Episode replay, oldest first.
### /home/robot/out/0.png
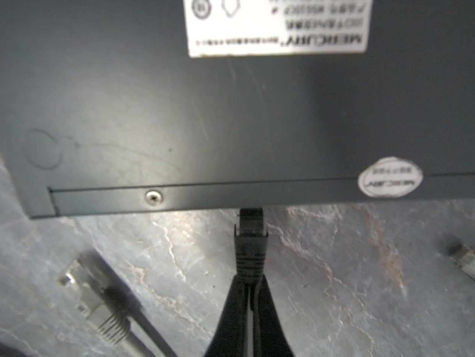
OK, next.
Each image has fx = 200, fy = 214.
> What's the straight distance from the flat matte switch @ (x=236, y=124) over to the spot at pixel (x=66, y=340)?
It's about 15.6 centimeters.
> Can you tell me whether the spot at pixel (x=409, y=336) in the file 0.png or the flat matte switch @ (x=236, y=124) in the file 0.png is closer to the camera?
The flat matte switch @ (x=236, y=124) in the file 0.png is closest.
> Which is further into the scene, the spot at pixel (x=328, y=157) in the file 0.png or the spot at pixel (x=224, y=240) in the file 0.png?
It's the spot at pixel (x=224, y=240) in the file 0.png.
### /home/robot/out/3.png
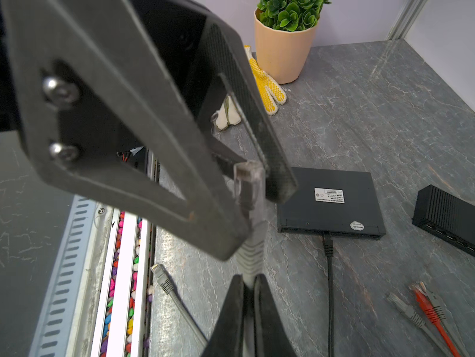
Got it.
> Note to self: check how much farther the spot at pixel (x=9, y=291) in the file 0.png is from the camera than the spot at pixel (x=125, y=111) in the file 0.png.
That's about 5.6 centimeters.
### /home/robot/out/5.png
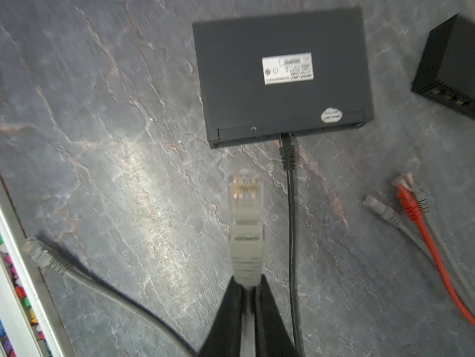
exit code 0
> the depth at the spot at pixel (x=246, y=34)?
Depth: 17.6 centimeters.
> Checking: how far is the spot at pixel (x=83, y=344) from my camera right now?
Maybe 20.8 centimeters.
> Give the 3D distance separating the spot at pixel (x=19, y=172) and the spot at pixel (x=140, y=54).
Just about 15.6 centimeters.
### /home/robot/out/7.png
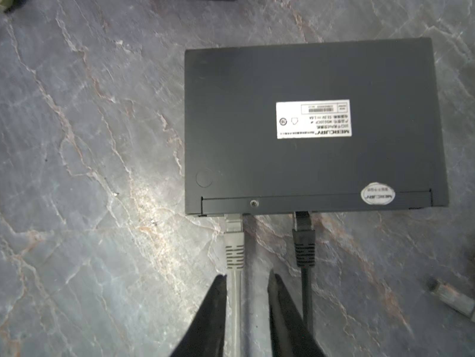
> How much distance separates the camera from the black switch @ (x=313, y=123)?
Approximately 12.1 centimeters.
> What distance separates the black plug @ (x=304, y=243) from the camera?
Depth: 12.6 centimeters.
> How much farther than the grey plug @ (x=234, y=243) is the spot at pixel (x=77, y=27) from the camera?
Approximately 3.6 centimeters.
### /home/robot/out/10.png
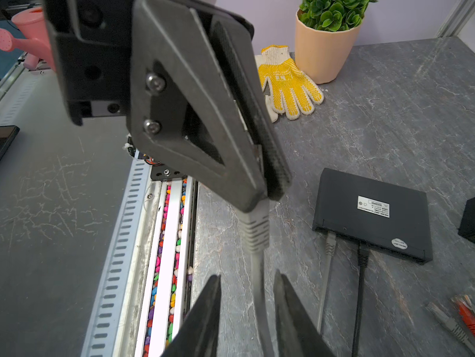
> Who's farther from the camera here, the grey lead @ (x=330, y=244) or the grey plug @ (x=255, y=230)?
My answer is the grey lead.
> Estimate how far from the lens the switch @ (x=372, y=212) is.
Roughly 30.3 centimeters.
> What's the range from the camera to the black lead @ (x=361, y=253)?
Estimated at 28.8 centimeters.
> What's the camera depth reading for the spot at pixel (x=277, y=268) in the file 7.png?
It's about 14.2 centimeters away.
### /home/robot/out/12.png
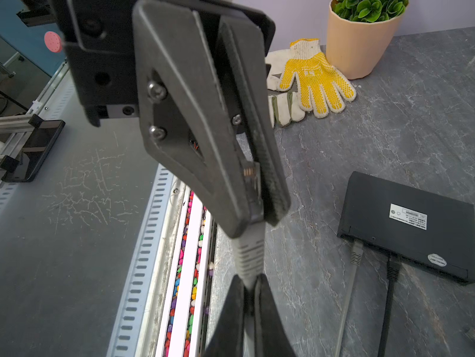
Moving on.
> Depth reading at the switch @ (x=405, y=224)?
The camera is 27.4 centimeters from the switch @ (x=405, y=224).
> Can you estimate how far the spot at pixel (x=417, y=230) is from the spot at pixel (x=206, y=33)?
My estimate is 34.6 centimeters.
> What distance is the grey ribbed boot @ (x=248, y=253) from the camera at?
Close to 8.0 centimeters.
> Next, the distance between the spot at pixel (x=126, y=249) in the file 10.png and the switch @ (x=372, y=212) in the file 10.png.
About 39.9 centimeters, straight-line.
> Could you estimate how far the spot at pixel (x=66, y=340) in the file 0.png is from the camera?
The camera is 12.3 centimeters from the spot at pixel (x=66, y=340) in the file 0.png.
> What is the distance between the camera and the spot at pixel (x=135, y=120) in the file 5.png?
Close to 20.1 centimeters.
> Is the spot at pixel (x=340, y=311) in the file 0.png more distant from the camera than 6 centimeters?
yes
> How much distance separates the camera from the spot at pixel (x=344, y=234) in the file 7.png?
Maybe 14.0 centimeters.
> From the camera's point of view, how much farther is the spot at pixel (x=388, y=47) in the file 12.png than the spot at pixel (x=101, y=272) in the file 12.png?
Around 11.7 centimeters deeper.
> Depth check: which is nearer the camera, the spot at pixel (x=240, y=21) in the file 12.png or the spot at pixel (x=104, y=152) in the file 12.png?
That's the spot at pixel (x=240, y=21) in the file 12.png.
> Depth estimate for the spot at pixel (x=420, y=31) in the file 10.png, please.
54.8 centimeters or so.
